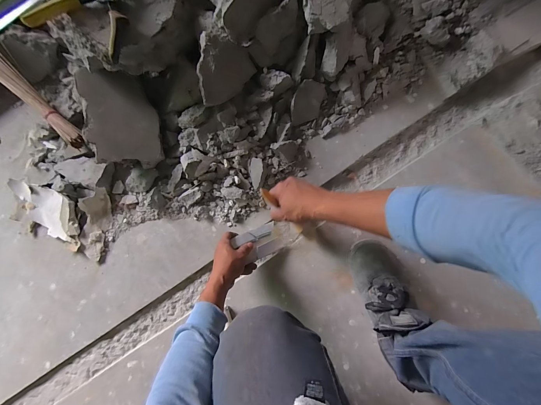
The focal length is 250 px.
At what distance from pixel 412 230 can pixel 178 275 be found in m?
0.580

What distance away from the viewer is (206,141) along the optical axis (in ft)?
2.018

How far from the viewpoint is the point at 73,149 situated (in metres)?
0.690

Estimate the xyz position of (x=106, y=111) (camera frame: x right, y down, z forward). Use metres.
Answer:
(-0.382, -0.212, 0.585)

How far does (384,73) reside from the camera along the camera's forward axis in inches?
23.86

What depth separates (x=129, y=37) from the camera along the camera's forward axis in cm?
48.4

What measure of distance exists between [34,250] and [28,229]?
2.34 inches

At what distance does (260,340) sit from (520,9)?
2.876ft

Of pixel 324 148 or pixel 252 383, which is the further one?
pixel 324 148

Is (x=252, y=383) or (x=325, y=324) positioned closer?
(x=252, y=383)

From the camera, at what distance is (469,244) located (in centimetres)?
23.9

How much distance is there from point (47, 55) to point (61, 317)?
0.739m

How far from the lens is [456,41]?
1.845 feet

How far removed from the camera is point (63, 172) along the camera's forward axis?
2.241ft

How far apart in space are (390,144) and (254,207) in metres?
0.375

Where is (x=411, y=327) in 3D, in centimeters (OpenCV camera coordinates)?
(24.4, 21.7, 43.5)

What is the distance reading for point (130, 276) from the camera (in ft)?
2.233

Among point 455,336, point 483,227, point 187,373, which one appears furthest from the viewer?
point 187,373

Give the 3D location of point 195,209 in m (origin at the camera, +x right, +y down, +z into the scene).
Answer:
(-0.195, 0.019, 0.653)

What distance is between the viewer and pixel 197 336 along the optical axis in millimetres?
400

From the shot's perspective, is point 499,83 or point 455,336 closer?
point 455,336

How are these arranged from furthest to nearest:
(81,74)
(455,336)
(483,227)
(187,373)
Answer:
(81,74), (187,373), (455,336), (483,227)

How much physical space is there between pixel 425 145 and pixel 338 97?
9.65 inches
